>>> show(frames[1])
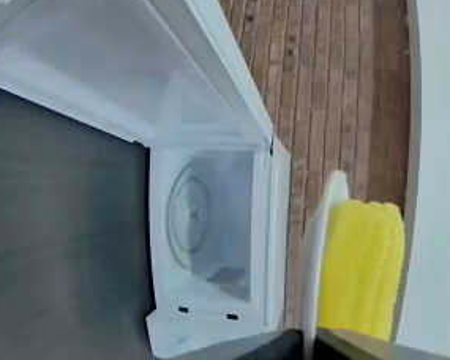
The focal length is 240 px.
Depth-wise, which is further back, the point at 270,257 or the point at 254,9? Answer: the point at 254,9
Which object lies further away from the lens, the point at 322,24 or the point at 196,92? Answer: the point at 322,24
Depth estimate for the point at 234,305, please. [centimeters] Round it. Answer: 41 centimetres
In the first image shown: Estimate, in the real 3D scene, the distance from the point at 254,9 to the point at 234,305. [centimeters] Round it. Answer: 108 centimetres
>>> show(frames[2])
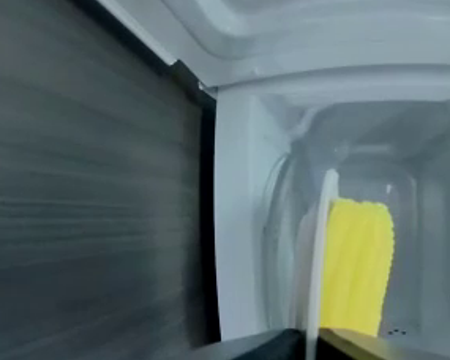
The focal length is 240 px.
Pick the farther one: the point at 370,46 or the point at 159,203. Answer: the point at 159,203
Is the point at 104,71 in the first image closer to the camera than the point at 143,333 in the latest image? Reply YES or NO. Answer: NO
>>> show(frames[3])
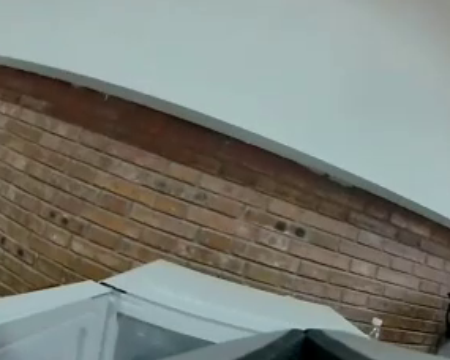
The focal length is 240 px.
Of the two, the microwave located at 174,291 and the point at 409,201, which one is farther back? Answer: the point at 409,201
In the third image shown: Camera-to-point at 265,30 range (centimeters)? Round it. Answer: 81 centimetres
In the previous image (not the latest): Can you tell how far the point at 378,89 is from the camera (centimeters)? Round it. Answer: 14 centimetres
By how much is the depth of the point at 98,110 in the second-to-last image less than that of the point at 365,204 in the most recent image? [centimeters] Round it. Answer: 66 centimetres
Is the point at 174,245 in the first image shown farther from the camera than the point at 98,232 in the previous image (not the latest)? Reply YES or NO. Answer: YES
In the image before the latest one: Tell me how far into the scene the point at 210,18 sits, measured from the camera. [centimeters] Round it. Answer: 12 centimetres
